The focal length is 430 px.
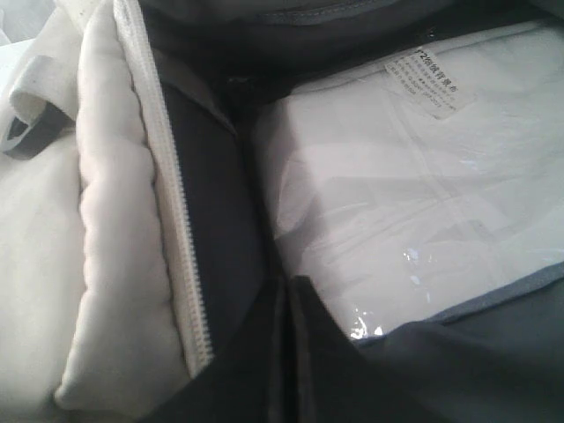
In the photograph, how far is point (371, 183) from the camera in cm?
21.6

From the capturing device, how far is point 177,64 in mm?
251

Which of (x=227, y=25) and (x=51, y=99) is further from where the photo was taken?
(x=227, y=25)

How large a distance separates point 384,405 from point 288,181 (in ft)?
0.56

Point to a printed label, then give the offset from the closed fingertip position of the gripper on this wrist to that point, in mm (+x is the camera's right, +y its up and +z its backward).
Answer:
(432,84), offset (86, 94, -133)

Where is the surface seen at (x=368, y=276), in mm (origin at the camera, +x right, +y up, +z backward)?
(38, -36, -188)

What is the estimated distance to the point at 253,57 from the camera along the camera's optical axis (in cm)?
26.1

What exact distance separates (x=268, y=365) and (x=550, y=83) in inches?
9.57

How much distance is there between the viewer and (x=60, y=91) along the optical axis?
14.4 cm

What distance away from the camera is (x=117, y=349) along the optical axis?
4.06 inches

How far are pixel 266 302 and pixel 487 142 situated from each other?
6.81 inches

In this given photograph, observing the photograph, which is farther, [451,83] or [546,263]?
[451,83]

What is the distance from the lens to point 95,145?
0.12m

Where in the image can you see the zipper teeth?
[177,229]

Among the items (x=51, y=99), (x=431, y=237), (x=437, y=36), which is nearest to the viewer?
(x=51, y=99)

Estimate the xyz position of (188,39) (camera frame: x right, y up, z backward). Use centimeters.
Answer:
(-5.0, 8.3, -23.8)

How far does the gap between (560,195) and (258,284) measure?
140 millimetres

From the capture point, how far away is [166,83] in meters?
0.23

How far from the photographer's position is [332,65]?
273mm
